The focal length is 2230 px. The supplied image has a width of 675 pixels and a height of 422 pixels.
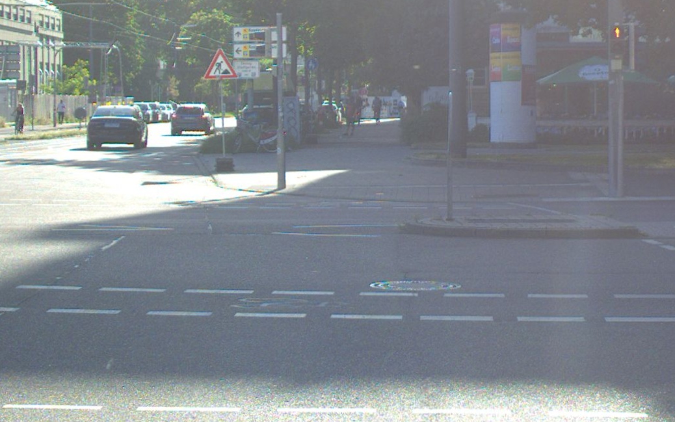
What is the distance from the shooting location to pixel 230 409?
11.6 m

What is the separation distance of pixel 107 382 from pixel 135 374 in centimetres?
46

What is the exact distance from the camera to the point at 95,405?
38.4 feet

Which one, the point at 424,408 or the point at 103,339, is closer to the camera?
the point at 424,408

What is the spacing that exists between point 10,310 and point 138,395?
4.83m

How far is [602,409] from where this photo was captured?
38.6ft

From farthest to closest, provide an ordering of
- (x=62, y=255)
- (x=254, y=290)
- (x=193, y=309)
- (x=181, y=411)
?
(x=62, y=255) > (x=254, y=290) > (x=193, y=309) > (x=181, y=411)

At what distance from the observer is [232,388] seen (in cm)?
1246

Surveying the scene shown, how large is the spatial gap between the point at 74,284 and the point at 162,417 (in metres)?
7.49

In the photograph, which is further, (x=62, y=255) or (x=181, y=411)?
(x=62, y=255)

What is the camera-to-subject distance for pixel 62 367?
13421 millimetres

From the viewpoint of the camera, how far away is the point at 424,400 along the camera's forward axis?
1197 centimetres

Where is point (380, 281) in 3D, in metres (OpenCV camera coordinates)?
(0.37, 0.61, 19.43)

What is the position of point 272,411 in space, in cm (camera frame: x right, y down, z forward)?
(-34, 103, 1161)

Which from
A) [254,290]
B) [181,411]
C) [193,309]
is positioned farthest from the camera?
[254,290]

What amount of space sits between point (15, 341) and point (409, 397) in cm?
352

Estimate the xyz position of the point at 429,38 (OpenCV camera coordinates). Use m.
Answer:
(3.01, -5.58, 72.51)

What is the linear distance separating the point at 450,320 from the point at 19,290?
3.82m

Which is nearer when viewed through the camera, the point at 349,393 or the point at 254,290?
the point at 349,393

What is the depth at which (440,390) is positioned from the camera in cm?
1240

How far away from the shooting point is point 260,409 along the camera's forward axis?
11710mm

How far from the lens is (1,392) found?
12.1 m

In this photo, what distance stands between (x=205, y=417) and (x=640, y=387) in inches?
113
